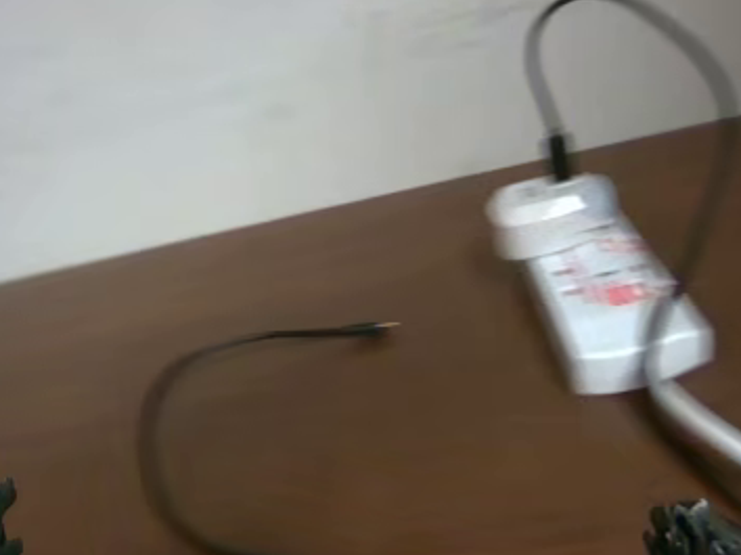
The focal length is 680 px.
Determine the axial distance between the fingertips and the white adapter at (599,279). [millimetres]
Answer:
271 mm in the pointing direction.
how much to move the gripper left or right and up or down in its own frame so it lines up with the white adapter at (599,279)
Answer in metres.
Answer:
The gripper should go 0.145 m right and 0.085 m down.
